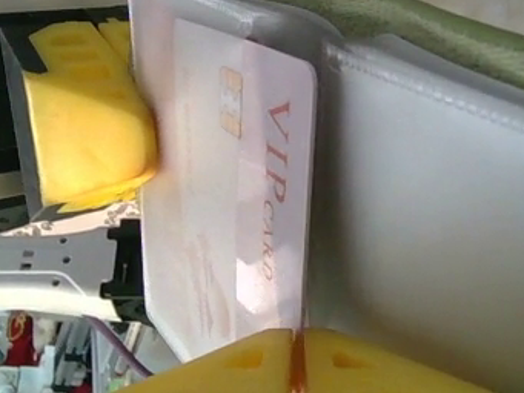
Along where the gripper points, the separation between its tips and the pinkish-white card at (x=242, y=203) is 2.5 cm.
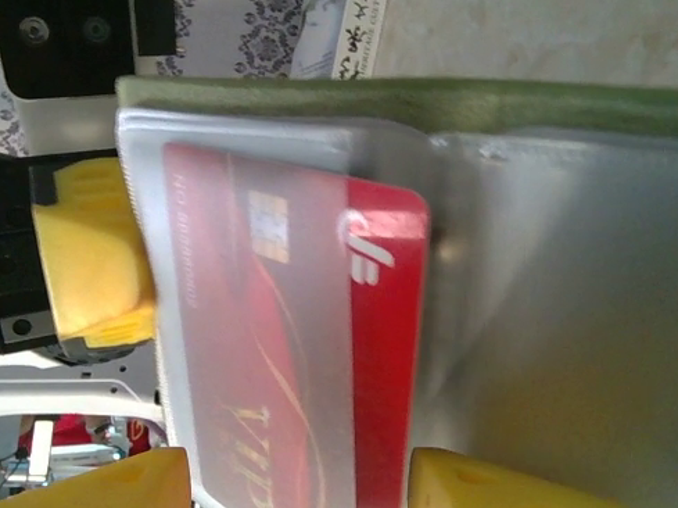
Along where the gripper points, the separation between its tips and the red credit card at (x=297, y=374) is 1.0 cm.
